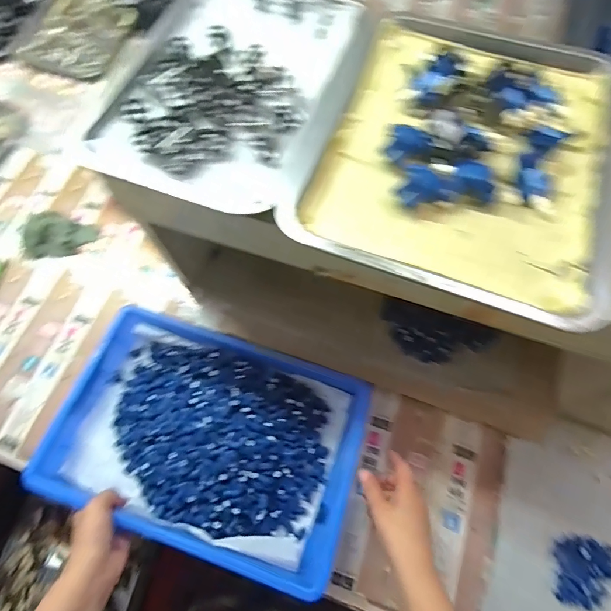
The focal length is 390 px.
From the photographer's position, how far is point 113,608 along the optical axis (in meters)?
0.683

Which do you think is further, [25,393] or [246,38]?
[25,393]

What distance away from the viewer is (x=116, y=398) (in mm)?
553

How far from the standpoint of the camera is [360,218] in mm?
344

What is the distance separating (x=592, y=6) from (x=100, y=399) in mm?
1189

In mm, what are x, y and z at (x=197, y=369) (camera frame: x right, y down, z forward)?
(-146, 86, 535)

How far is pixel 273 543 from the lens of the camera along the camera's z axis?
1.562ft

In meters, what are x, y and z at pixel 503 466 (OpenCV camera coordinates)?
(0.257, 0.208, 0.525)

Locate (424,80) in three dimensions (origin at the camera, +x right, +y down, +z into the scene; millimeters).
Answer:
(115, -217, 374)

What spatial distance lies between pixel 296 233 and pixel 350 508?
0.378 meters

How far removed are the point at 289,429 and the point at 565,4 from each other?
3.437ft

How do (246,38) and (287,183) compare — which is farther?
(246,38)

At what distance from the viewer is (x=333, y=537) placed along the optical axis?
0.452m

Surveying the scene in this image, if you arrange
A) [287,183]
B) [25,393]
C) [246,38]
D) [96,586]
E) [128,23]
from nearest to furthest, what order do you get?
[287,183]
[96,586]
[246,38]
[25,393]
[128,23]

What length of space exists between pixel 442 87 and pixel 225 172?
0.728 ft

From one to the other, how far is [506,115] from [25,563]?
0.980 m

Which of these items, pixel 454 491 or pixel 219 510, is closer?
pixel 219 510

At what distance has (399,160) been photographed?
0.356m

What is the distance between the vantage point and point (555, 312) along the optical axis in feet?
0.990

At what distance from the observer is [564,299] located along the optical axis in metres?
0.305

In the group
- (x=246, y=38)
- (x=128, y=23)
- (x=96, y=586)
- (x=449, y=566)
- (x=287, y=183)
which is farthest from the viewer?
(x=128, y=23)

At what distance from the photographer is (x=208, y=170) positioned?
369 mm

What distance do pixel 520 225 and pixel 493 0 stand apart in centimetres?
81.9
